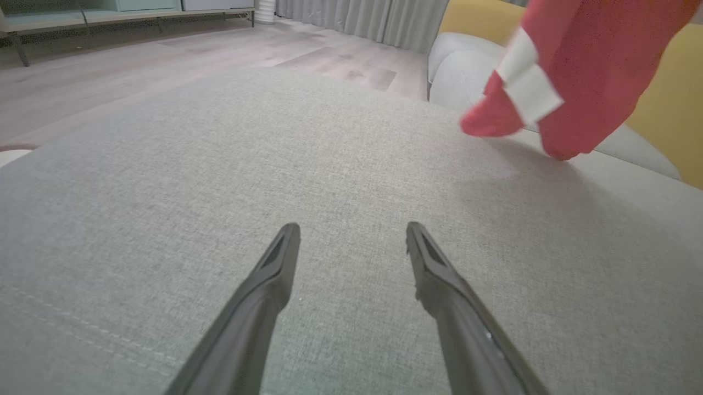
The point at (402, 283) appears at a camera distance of 16 centimetres.
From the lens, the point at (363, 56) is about 240 centimetres away.
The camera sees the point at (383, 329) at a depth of 15 centimetres.
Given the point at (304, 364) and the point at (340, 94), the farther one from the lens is the point at (340, 94).
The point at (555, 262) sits 19 centimetres from the camera.
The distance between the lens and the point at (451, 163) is 26 centimetres.
